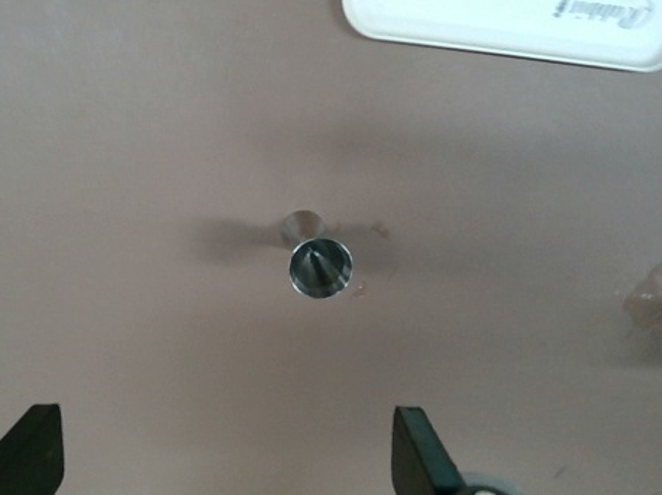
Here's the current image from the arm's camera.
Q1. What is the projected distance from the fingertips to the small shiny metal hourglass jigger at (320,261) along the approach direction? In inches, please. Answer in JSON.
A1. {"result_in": 10}

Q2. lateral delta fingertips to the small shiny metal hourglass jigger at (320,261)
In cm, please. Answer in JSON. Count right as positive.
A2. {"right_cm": 5}

